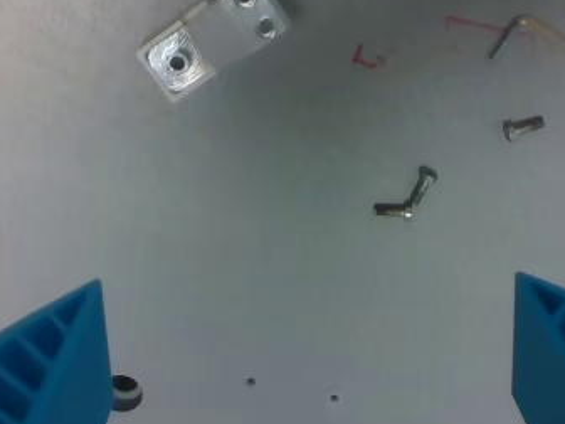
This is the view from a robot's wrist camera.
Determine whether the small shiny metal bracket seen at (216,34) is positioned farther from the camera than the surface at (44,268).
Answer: no
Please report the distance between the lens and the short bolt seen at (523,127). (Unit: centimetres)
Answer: 38.1 cm
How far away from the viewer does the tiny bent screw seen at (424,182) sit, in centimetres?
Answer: 38.9 cm
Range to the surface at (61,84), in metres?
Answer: 0.382 m
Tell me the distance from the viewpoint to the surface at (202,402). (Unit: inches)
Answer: 17.0 in
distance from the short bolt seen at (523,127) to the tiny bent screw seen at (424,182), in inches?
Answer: 1.7 in
